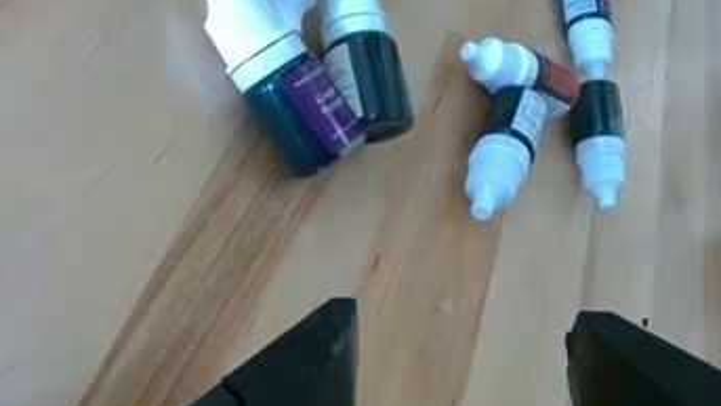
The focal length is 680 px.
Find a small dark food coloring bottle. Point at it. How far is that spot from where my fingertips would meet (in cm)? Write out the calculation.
Where the fingertips would meet: pixel (470, 331), depth ≈ 11.0 cm
Small dark food coloring bottle: pixel (278, 72), depth ≈ 11.7 cm
Forward = object depth − fingertip depth = 11.7 − 11.0 = 0.7 cm
Right of the fingertips ≈ -3.2 cm
Down from the fingertips ≈ -4.3 cm
Straight-line distance = √(forward² + right² + down²) = √(0.7² + (-3.2)² + (-4.3)²) = 5.4 cm
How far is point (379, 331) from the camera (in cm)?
13.3
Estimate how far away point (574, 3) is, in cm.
20.9
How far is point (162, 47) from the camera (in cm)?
11.7
